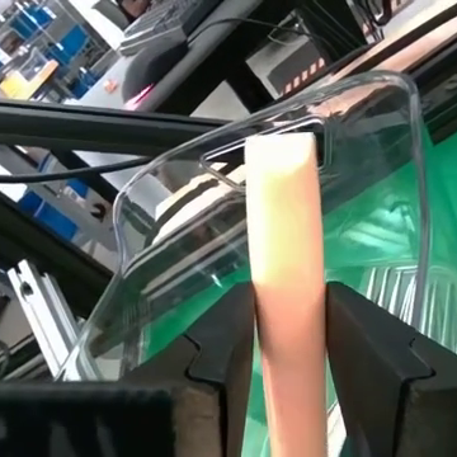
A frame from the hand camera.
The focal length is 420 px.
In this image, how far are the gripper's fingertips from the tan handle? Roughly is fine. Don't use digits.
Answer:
fourteen millimetres
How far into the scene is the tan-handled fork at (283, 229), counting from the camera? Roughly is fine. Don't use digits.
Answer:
ninety-four millimetres
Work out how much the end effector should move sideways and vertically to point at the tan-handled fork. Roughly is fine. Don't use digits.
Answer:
two millimetres left, twenty-three millimetres up
